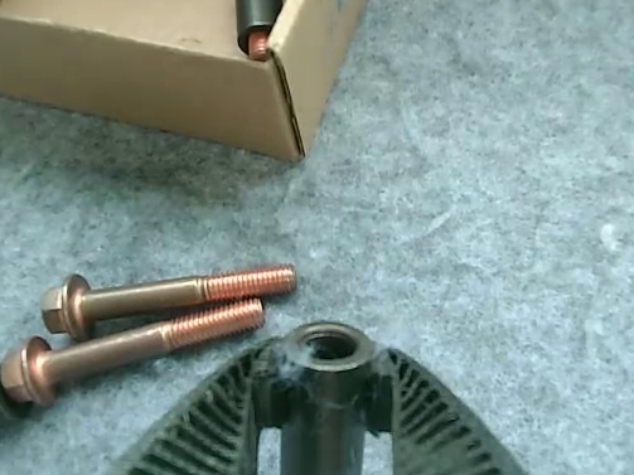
**Under 0.05 m from the camera, the black sleeve at [320, 456]?**
No.

**Does the camera see the spot at pixel [318, 319] at a greater distance than the spot at pixel [332, 90]?**
No.

**What is the direct line distance between the spot at pixel [318, 319] and the black sleeve at [320, 456]?**
The straight-line distance between the spot at pixel [318, 319] and the black sleeve at [320, 456] is 0.066 m.

**Tell me the distance between the camera and the spot at pixel [46, 40].**
From where the picture was taken, the spot at pixel [46, 40] is about 0.180 m away.

